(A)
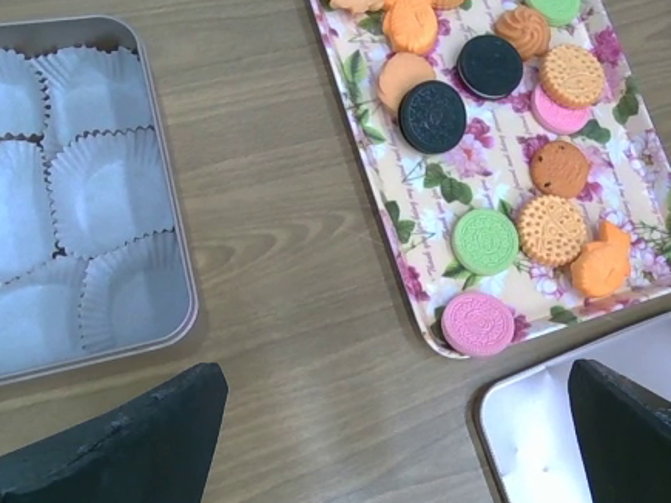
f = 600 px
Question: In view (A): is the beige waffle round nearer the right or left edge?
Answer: Right

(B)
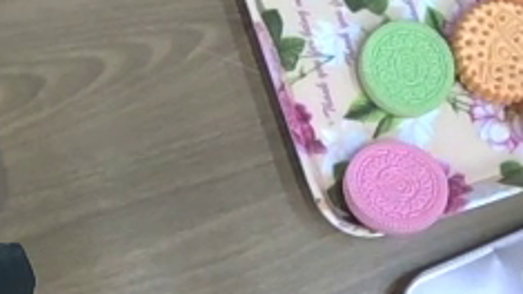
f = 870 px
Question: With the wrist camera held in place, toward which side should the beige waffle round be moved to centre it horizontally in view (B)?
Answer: Left

